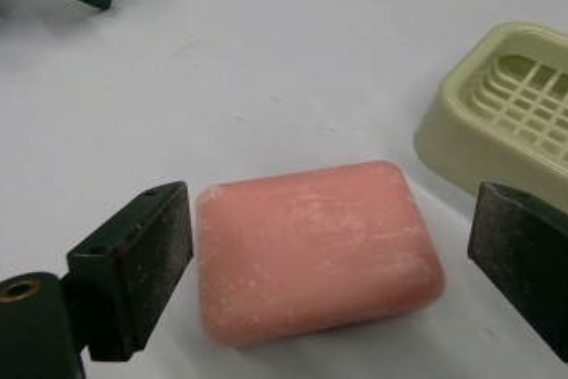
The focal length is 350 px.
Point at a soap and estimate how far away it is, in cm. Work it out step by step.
Position in the image: (317, 257)
Opposite edges: (199, 270), (426, 229)
Size in the image = √((426 − 199)² + (270 − 229)²) = 231 px
Actual size ≈ 7.4 cm
Distance from the camera = focal length × actual size / size in the image = 350 × 7.4 / 231 = 11.2 cm
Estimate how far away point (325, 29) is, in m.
0.219
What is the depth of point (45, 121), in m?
0.175
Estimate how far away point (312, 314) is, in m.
0.102
